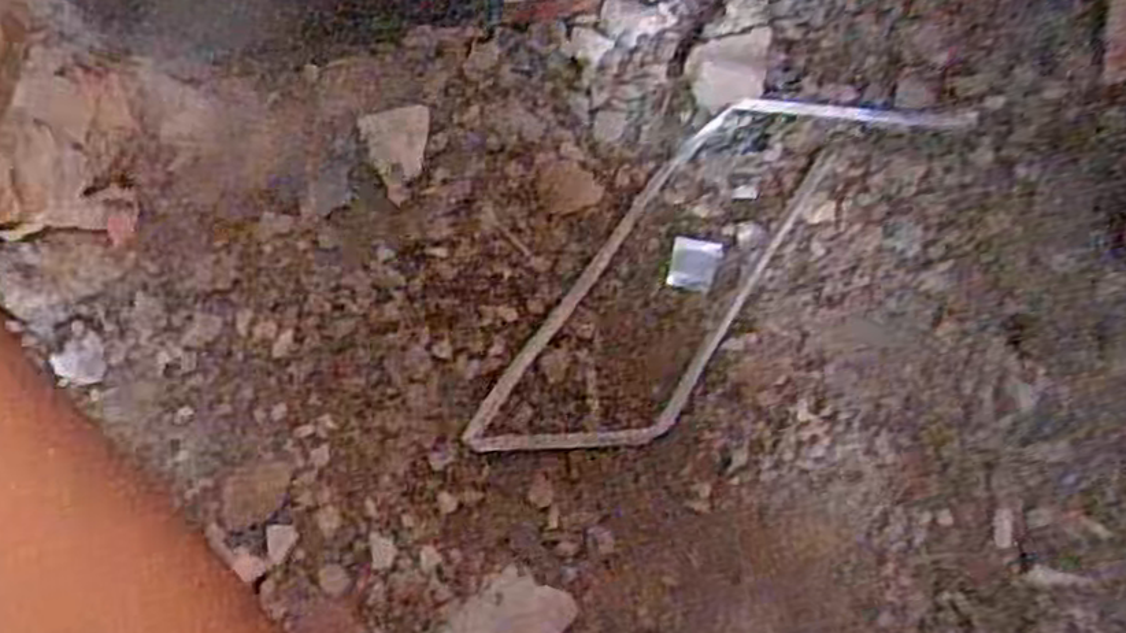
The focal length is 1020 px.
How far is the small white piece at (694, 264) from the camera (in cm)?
83.6
